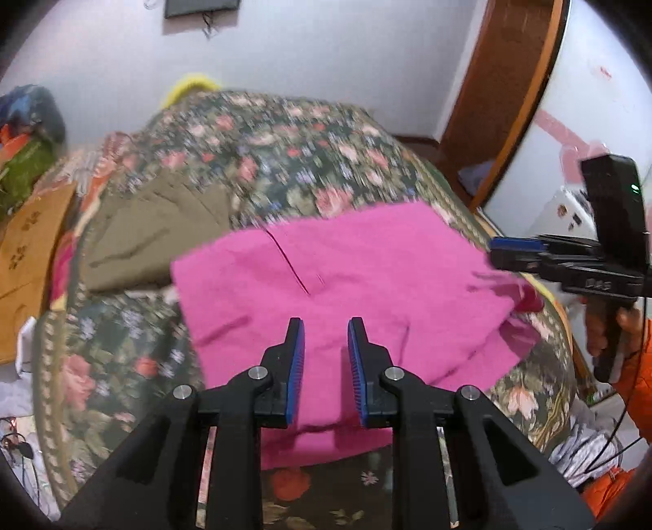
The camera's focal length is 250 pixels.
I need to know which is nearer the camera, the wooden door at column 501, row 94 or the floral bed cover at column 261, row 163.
The floral bed cover.
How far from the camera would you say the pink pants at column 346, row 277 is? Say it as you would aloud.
Twenty-two centimetres.
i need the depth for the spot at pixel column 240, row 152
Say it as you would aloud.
Thirty-nine centimetres.
